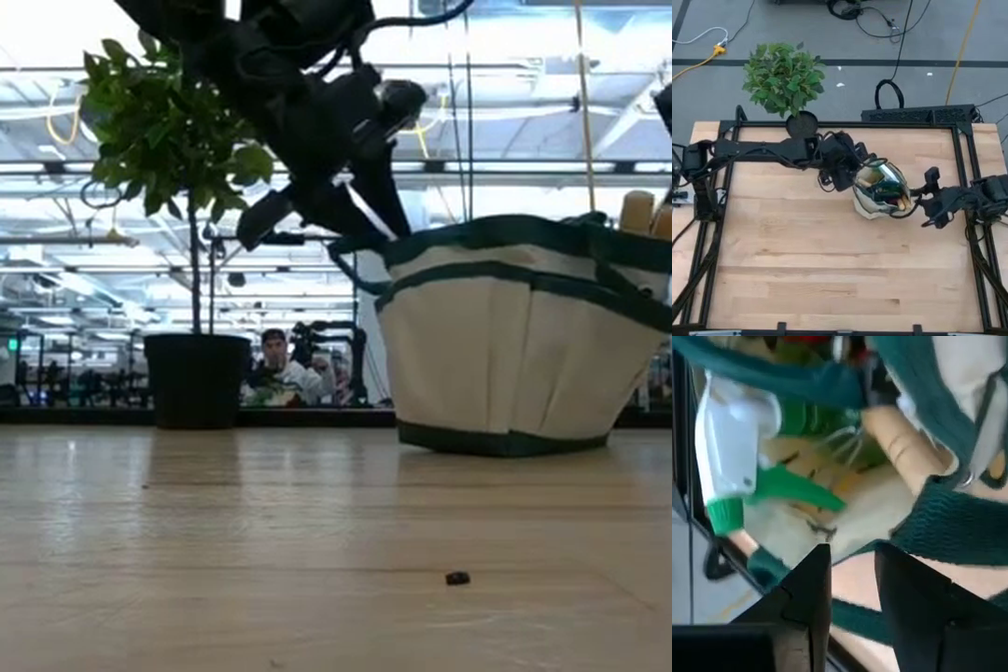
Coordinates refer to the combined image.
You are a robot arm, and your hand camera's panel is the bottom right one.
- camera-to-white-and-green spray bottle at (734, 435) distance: 143mm
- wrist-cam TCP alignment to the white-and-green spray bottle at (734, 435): left by 49mm / up by 33mm
